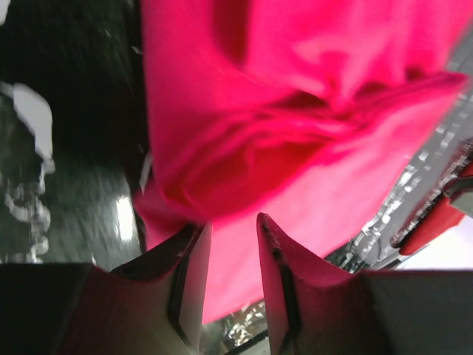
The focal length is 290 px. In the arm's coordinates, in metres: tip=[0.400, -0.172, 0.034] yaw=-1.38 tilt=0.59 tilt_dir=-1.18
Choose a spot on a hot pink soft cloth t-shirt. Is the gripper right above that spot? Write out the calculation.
Hot pink soft cloth t-shirt: pixel (291, 112)
Where the gripper would land: (230, 213)
Gap right in the picture ≈ 0.039 m
Gap up in the picture ≈ 0.045 m
Picture right, in the arm's axes = (cos(yaw), sin(yaw)) = (cos(-1.38), sin(-1.38)) = (0.190, -0.982)
Picture up, in the arm's axes = (-sin(yaw), cos(yaw)) = (0.982, 0.190)
Move = gap right × picture right + gap up × picture up = 0.039 × (0.190, -0.982) + 0.045 × (0.982, 0.190) = (0.052, -0.030) m
Goal = tip + move = (0.400, -0.172) + (0.052, -0.030) = (0.452, -0.202) m
Distance to move = √(0.052² + (-0.030)²) = 0.060 m
Lined up (within 0.02 m)? 0.060 ≥ 0.02, so no
